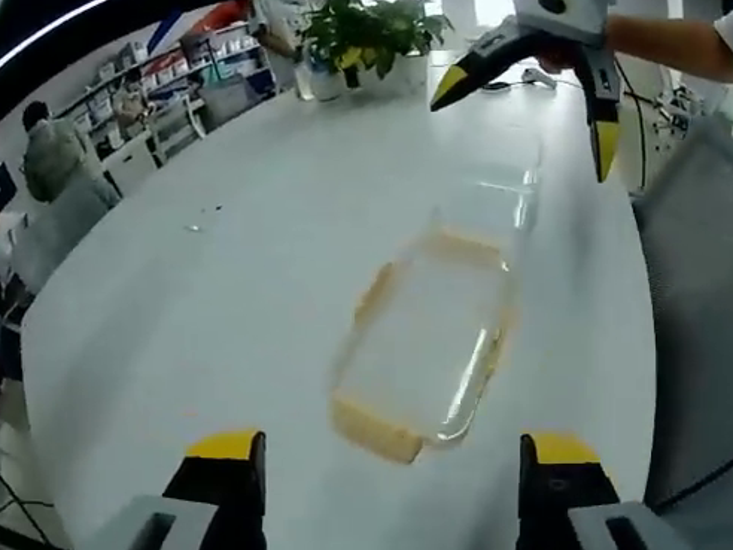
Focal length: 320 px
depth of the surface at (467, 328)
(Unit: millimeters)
232 mm
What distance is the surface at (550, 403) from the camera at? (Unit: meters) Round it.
0.18 m
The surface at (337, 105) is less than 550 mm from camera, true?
no
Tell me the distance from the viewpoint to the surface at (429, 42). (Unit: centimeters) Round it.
68 cm
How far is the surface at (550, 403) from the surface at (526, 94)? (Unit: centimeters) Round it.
80 cm
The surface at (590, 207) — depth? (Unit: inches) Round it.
12 in
